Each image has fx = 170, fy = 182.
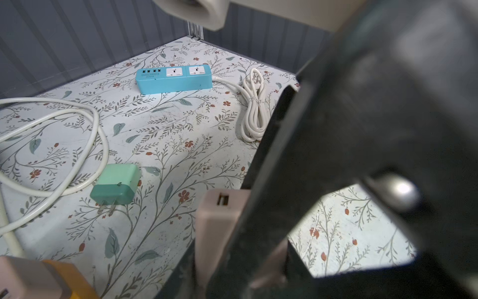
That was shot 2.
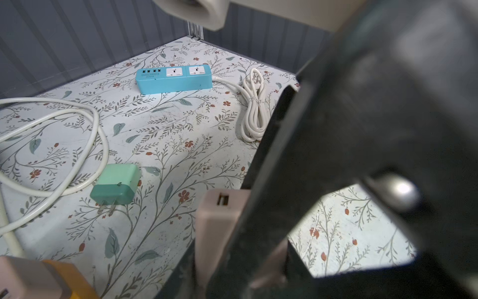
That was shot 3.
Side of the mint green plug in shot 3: left.
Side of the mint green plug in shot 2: left.
